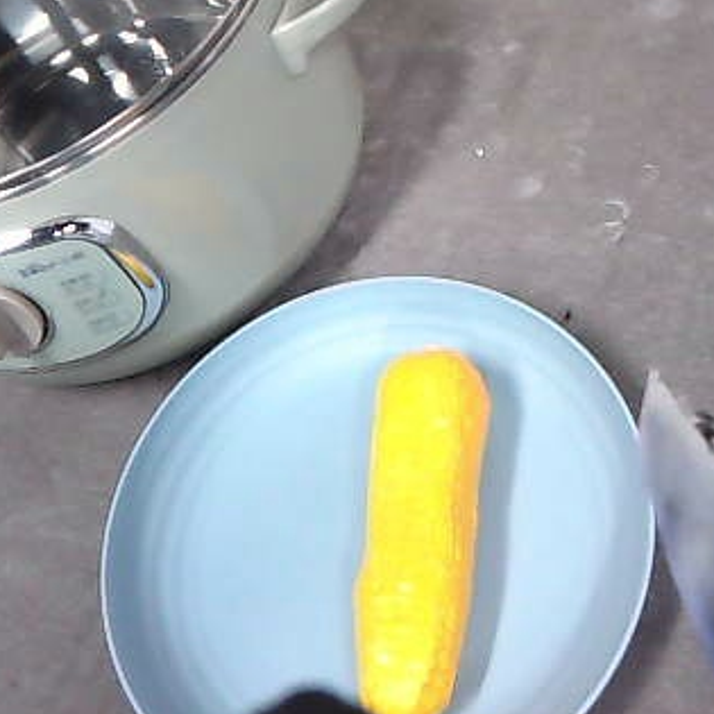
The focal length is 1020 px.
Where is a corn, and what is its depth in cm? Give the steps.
Pixel: (431, 404)
Edges: (368, 539), (472, 550)
Apparent size = sqrt((472 - 368)^2 + (550 - 539)^2) = 105 px
Actual size ≈ 3.4 cm
Distance = focal length * actual size / apparent size = 1020 * 3.4 / 105 = 33.0 cm
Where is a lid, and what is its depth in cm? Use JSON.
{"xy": [3, 80], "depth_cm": 53.1}
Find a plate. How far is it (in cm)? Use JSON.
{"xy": [236, 522], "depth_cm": 39.8}
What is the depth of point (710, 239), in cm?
41.3
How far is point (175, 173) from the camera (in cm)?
38.2
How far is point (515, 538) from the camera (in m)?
0.36
